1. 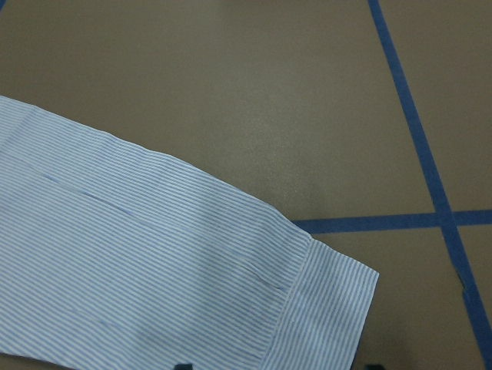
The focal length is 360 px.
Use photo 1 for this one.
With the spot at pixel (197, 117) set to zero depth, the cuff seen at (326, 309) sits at -7.9 cm.
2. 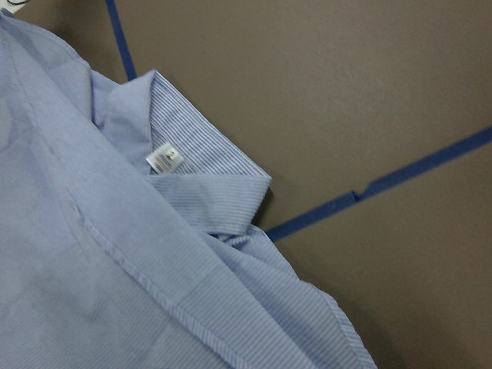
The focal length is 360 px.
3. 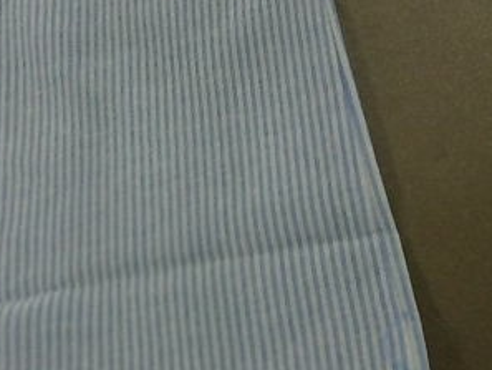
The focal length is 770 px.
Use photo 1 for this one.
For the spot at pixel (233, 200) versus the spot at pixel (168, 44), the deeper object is the spot at pixel (168, 44).
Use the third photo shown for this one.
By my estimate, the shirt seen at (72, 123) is 22.1 cm from the camera.
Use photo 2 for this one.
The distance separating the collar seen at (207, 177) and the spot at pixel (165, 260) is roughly 7.1 cm.
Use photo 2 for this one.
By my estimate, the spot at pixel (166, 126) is 30.7 cm from the camera.
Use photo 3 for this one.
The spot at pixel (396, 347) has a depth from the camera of 17.6 cm.
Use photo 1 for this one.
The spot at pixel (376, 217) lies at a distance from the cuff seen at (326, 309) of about 6.8 cm.
